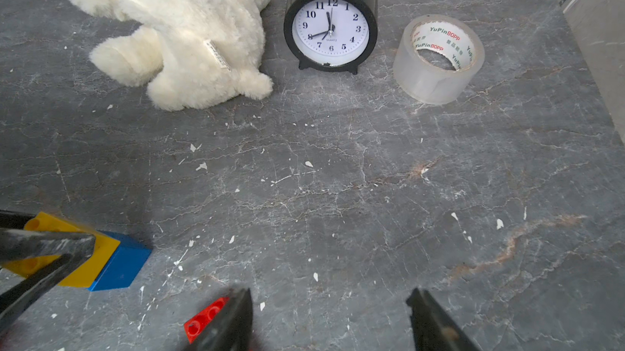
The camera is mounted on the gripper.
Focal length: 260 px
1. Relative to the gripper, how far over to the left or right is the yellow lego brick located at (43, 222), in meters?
I'd say 0.184 meters left.
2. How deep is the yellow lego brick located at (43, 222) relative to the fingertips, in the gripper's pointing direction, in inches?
2.4 inches.
